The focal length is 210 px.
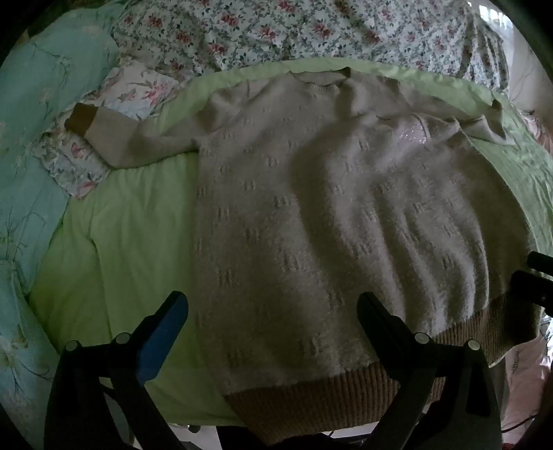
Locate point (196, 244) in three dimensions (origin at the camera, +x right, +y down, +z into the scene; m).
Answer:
(-0.082, 0.015, 0.220)

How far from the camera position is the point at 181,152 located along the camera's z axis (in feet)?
1.025

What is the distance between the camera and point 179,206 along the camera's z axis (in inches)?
10.16

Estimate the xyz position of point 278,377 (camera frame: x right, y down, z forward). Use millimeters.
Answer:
(5, 119, 144)

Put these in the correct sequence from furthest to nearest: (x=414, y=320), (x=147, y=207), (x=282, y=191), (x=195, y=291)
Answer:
(x=147, y=207)
(x=282, y=191)
(x=195, y=291)
(x=414, y=320)

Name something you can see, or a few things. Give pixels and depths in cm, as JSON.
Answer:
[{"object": "sweater", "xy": [311, 208], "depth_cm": 21.2}, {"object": "green sheet", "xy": [138, 225], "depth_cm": 25.5}]

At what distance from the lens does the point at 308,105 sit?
330mm

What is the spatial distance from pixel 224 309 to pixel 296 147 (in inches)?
8.66

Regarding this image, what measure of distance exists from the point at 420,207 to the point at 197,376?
0.290 metres

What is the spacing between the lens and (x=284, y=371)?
0.143 m

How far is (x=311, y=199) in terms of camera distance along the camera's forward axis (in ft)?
0.712

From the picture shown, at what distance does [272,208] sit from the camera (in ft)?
0.725

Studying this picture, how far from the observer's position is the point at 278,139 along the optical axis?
287 millimetres

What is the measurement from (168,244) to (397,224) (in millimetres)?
255

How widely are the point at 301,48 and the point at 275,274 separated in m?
0.582

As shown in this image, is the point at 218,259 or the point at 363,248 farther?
the point at 218,259

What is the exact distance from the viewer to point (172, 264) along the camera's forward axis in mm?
215

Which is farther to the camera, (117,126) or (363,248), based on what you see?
(117,126)
